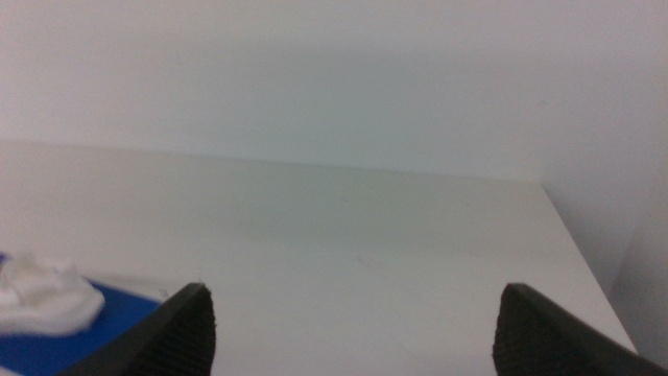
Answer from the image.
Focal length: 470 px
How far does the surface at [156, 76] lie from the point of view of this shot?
Roughly 0.627m from the viewpoint.

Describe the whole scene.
A plain white surface fills most of the view, with pale walls behind it and on the right. At the left edge, a white, crumpled-looking item rests on something flat and blue. Two dark gripper fingers reach in from the bottom corners.

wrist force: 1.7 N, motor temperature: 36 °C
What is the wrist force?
1.7 N

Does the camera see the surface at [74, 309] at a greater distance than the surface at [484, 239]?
No

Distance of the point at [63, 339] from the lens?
I'd say 0.356m.

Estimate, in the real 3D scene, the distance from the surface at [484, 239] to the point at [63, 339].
About 0.399m, straight-line.

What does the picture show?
A mostly bare white surface with pale walls behind it, a crumpled white item on something blue at the left, and two dark gripper fingers at the bottom.

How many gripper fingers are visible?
Two gripper fingers are visible.

